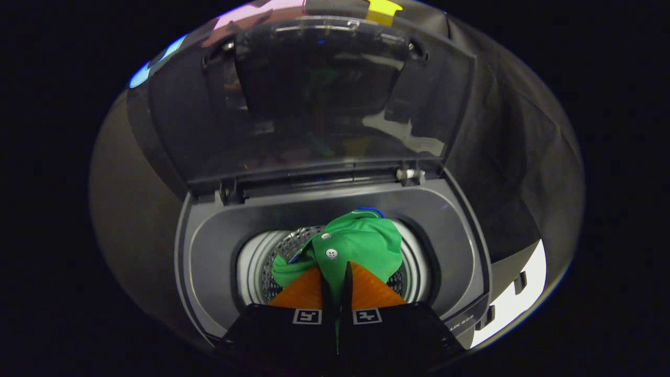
Q1. How far off is the washing machine at (209, 251) from whoever took this picture?
A1. Around 17.3 centimetres.

Q2. Which is farther away in this picture, the tinted lid at (314, 104) or the spot at pixel (206, 184)?
A2. The spot at pixel (206, 184).

Q3. Give the depth of the spot at pixel (395, 120) relative to the camera.
A3. Around 16.4 centimetres.

Q4. Give the 3D distance separating the tinted lid at (314, 104) and the washing machine at (209, 251).
A4. Around 24.3 centimetres.

Q5. Checking: how far is the spot at pixel (227, 266) from the spot at pixel (297, 299)?
A5. Around 19.0 centimetres.

Q6. Kindly provide the distance between the spot at pixel (238, 254) and the spot at pixel (206, 184).
A6. Around 13.1 centimetres.

Q7. Range to the spot at pixel (275, 232)?
A7. Around 24.3 centimetres.

